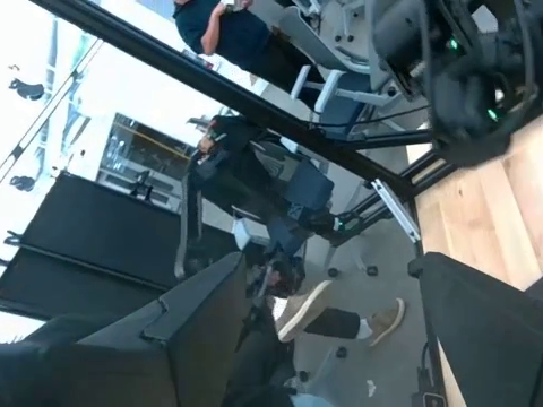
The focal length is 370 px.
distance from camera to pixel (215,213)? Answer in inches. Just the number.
96.5
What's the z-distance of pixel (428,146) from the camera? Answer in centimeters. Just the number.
79.3
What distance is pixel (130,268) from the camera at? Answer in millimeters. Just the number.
2329
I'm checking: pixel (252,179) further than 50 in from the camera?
Yes.
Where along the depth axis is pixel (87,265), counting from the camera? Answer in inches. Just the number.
88.0
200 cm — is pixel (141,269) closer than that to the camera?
No.
